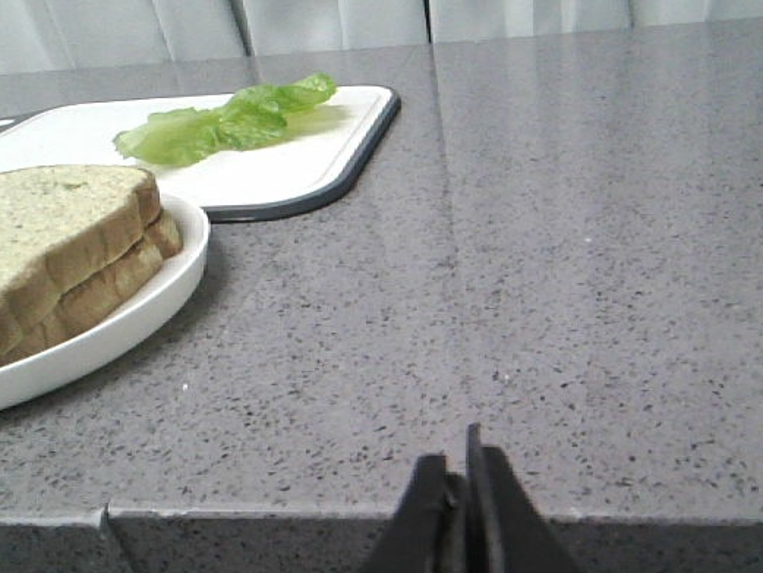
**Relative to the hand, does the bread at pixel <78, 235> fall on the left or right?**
left

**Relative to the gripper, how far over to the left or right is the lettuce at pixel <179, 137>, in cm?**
left by 17.6 centimeters

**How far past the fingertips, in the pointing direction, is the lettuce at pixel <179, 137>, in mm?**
about 368 millimeters

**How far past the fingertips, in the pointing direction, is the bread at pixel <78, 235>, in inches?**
about 7.1 inches

